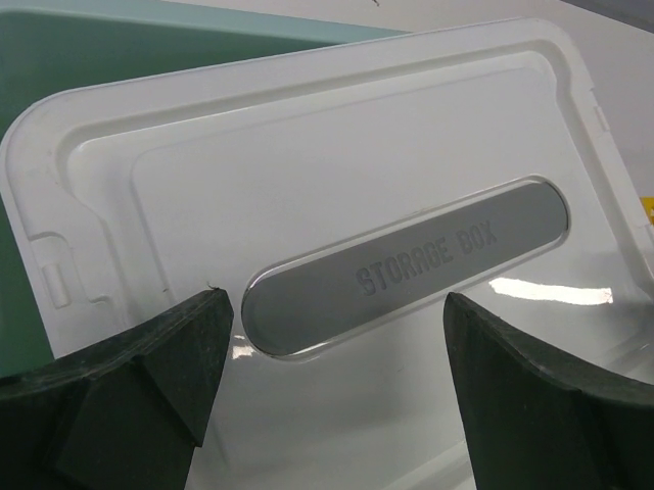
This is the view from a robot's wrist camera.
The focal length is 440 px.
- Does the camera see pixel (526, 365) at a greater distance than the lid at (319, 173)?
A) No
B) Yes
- A) No
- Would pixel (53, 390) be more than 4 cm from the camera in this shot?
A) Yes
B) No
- A) Yes
